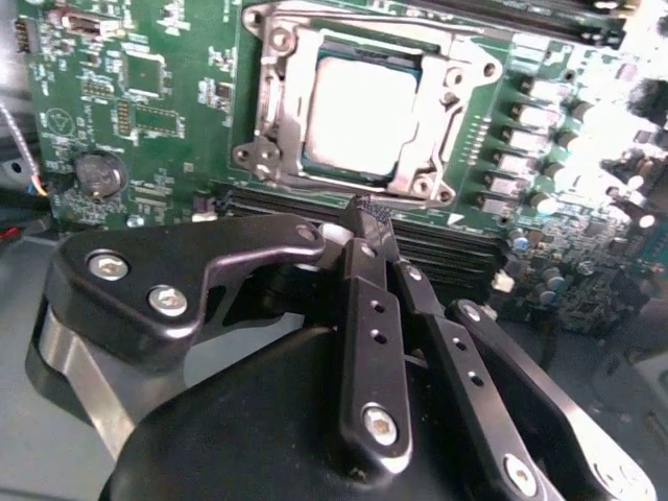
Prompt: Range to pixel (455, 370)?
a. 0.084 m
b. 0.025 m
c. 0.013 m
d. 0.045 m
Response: a. 0.084 m

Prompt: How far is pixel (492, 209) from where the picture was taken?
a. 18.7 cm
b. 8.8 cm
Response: a. 18.7 cm

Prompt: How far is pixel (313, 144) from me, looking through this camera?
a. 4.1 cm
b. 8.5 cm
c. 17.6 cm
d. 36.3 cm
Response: c. 17.6 cm

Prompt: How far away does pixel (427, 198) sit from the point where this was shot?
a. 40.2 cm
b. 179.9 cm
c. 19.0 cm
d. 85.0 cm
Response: c. 19.0 cm

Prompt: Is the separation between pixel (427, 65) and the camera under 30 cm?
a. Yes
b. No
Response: a. Yes

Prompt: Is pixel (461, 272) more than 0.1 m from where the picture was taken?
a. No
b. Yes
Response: b. Yes

